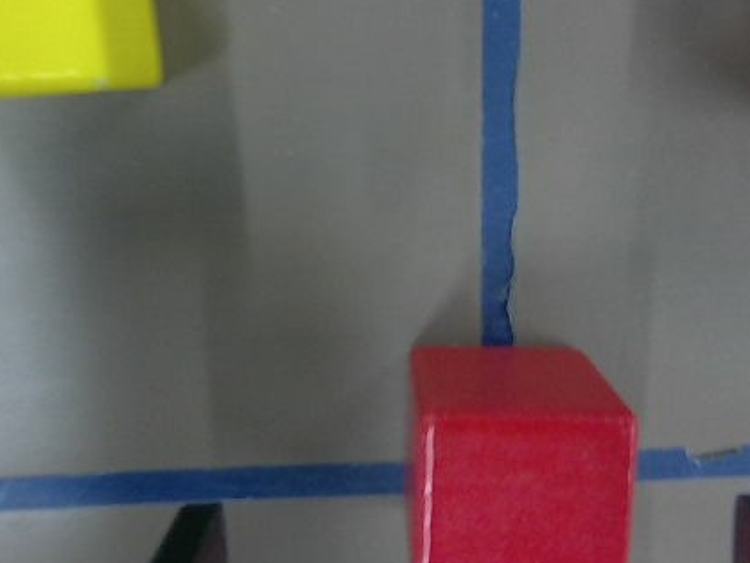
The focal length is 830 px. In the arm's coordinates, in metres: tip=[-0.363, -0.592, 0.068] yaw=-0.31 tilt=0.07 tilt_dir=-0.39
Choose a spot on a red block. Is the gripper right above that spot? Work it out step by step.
Red block: at (524, 436)
Spot straight below the gripper: (459, 469)
Error right in the picture ≈ 0.015 m
Error up in the picture ≈ 0.007 m
Picture right, in the arm's axes = (cos(yaw), sin(yaw)) = (cos(-0.31), sin(-0.31)) = (0.952, -0.305)
Picture up, in the arm's axes = (-sin(yaw), cos(yaw)) = (0.305, 0.952)
Move = error right * picture right + error up * picture up = 0.015 * (0.952, -0.305) + 0.007 * (0.305, 0.952) = (0.016, 0.002) m
Goal = tip + move = (-0.363, -0.592) + (0.016, 0.002) = (-0.347, -0.590) m
Distance to move = sqrt(0.016^2 + 0.002^2) = 0.016 m
Lined up (within 0.02 m)? 0.016 < 0.02, so yes
